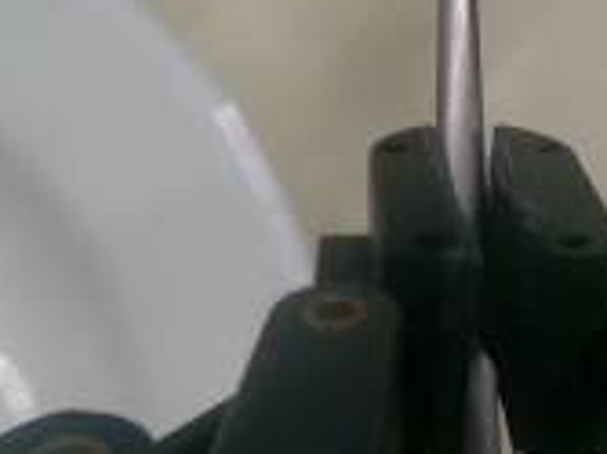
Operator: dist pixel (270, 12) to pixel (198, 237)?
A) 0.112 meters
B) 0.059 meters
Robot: B
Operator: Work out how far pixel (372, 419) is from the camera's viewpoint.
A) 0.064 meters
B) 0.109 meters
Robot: A
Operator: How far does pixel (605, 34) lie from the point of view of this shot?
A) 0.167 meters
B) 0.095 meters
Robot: A
